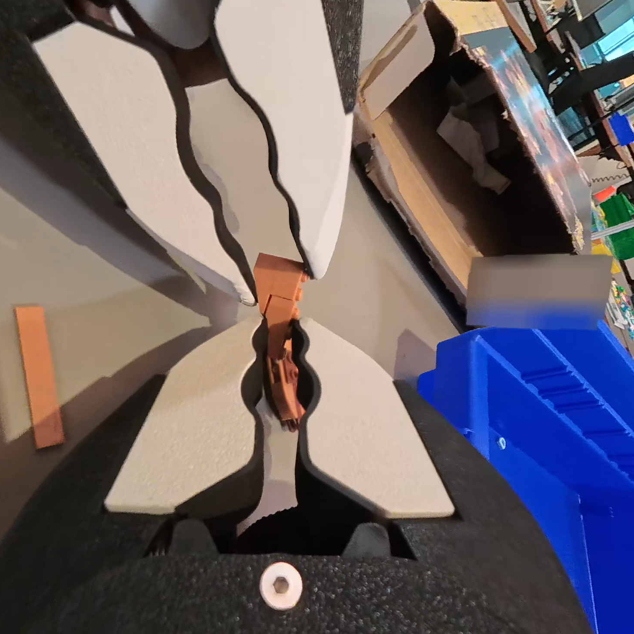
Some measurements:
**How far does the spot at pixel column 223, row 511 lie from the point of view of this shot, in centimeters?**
6.5

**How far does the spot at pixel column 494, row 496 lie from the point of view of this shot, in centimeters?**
6.8

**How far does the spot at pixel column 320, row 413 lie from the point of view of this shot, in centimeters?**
8.3

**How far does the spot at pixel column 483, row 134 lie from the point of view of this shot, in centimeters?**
46.6

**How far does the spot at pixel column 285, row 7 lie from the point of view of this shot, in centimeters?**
8.9

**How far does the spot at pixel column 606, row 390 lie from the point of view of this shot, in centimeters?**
23.6

